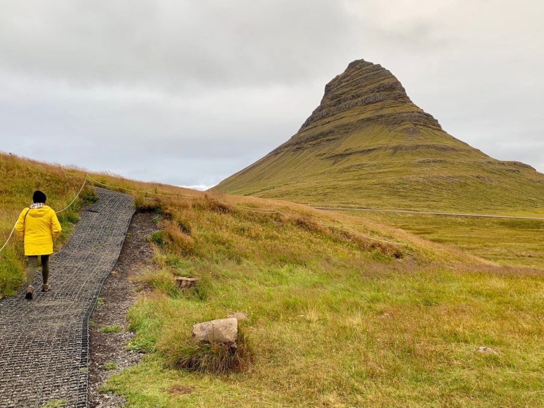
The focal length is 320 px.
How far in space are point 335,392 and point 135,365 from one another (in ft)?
11.8

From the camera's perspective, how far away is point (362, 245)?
1895cm

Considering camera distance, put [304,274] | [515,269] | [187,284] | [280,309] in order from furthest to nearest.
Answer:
[515,269], [304,274], [187,284], [280,309]

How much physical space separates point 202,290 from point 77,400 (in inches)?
225

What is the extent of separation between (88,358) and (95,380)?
0.58 metres

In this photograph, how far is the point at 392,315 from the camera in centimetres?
852

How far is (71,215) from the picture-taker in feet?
48.1

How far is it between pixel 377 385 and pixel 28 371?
5.71 meters

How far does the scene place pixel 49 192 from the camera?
16.6 m

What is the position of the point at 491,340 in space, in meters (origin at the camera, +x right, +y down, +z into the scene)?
(4.71, 2.92, 6.69)

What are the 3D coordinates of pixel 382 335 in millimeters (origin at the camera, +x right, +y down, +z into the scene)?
(2460, 2929, 6989)

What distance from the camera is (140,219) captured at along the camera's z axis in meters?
16.8

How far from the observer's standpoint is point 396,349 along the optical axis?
20.8 ft

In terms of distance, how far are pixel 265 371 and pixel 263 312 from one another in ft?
10.1

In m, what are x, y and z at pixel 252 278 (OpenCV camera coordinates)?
(-0.72, 2.83, 11.97)

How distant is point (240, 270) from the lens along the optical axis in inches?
492

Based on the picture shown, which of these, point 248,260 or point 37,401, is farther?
point 248,260

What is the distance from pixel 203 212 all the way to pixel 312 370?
1435 cm

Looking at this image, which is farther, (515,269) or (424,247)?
(424,247)

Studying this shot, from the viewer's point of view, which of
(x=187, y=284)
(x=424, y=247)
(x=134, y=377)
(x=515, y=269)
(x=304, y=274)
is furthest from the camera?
(x=424, y=247)

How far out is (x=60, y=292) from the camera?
8.49 m

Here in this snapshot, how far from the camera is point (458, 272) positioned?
1443cm

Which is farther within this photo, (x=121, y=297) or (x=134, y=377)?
(x=121, y=297)
